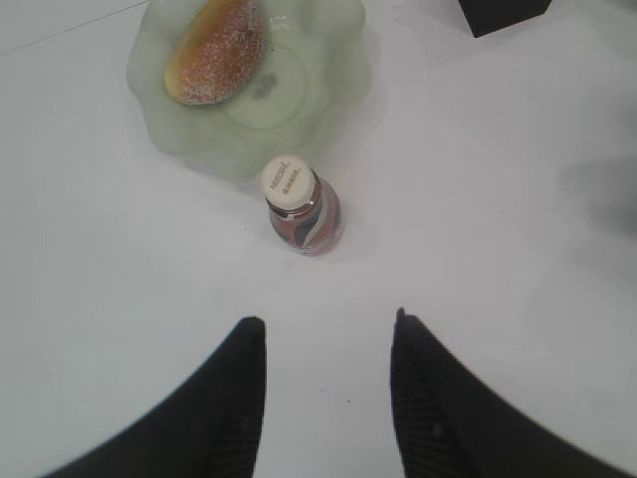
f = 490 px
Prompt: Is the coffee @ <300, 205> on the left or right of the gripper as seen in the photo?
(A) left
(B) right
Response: (A)

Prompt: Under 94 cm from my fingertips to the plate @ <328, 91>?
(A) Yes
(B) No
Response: (A)

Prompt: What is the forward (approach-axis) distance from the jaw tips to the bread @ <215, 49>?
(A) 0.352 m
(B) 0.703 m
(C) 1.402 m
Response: (A)

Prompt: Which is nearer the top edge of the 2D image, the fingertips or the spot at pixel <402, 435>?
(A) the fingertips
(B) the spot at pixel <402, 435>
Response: (A)

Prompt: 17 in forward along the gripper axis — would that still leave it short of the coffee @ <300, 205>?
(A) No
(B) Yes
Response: (A)

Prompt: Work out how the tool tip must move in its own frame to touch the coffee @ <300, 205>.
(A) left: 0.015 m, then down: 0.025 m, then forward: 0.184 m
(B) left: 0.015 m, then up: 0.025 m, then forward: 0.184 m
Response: (A)

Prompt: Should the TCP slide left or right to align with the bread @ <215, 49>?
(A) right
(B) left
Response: (B)

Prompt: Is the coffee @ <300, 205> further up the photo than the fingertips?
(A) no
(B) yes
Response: (B)

